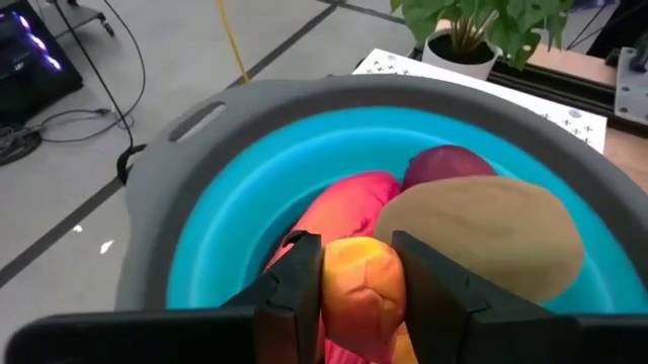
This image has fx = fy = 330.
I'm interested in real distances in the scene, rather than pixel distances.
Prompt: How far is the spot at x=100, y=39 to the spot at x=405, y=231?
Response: 287.7 cm

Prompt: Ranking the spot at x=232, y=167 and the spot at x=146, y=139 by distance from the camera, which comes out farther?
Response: The spot at x=146, y=139

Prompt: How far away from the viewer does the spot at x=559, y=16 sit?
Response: 34.3 cm

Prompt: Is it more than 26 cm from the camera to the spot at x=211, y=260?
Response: No

